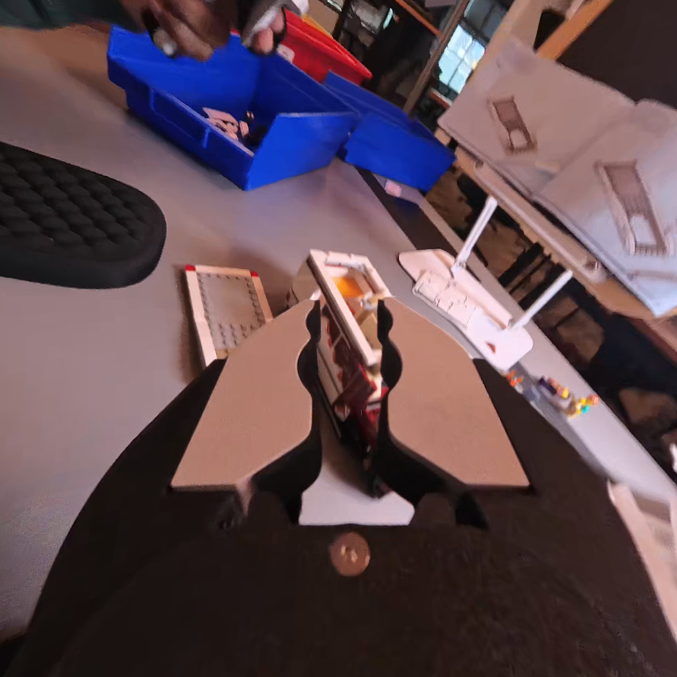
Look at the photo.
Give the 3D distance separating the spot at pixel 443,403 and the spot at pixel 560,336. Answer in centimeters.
324.2cm
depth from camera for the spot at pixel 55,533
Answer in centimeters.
15.6cm
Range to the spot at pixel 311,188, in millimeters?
510mm
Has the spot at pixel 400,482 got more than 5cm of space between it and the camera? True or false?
True
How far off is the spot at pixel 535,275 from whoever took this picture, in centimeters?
268.1cm
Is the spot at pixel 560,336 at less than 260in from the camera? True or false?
True
